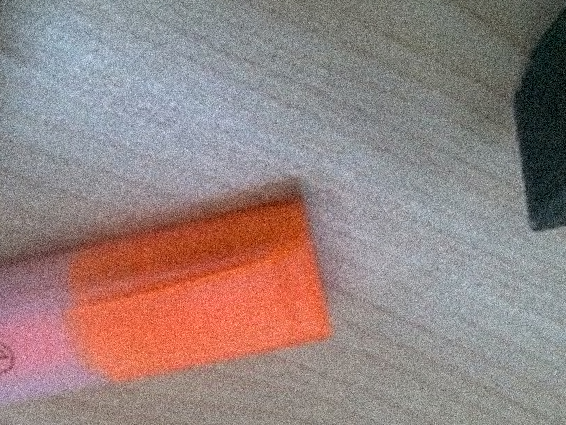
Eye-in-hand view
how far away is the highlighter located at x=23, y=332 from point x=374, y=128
0.067 m
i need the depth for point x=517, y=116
0.096 m
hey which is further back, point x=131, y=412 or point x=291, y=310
point x=131, y=412
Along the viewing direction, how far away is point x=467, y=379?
0.119 m
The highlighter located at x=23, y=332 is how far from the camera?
0.098 m
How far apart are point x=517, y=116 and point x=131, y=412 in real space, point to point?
0.093 m
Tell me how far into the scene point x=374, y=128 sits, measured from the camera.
0.099 m
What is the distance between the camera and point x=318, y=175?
0.102 m
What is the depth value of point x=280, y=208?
0.099 m
